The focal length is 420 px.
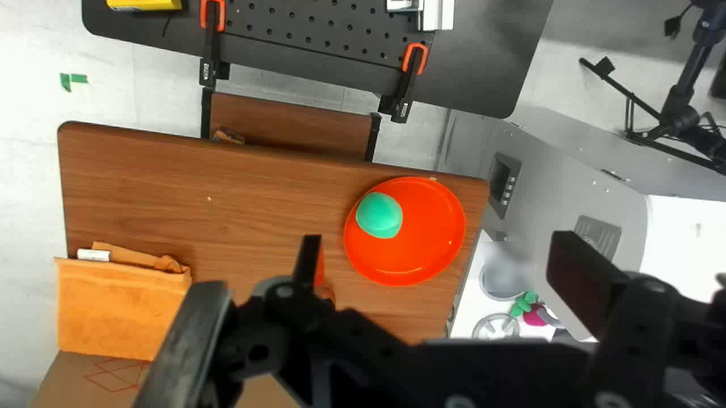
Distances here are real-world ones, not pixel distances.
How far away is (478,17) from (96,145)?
528mm

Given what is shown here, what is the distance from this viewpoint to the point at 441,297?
2.322 ft

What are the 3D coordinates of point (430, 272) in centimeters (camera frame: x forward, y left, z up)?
(67.2, -10.5, -10.7)

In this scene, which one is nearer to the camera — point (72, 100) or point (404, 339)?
point (404, 339)

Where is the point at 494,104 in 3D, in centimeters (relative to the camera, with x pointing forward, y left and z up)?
(61.3, -19.0, 14.9)

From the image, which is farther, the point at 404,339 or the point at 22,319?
the point at 22,319

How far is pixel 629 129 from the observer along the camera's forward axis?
139.1 centimetres

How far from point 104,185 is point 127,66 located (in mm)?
799

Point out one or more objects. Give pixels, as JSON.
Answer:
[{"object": "donut", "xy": [328, 292]}]

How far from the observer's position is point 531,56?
0.590 meters

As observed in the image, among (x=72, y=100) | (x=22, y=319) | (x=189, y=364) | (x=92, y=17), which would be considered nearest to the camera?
(x=189, y=364)

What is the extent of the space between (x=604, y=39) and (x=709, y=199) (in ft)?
3.097

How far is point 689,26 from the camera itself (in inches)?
51.83

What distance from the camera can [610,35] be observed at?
4.267 feet

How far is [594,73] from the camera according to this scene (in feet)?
4.411

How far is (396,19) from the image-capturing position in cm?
53.8

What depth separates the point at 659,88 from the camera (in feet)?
4.561

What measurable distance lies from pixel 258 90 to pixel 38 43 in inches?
23.06
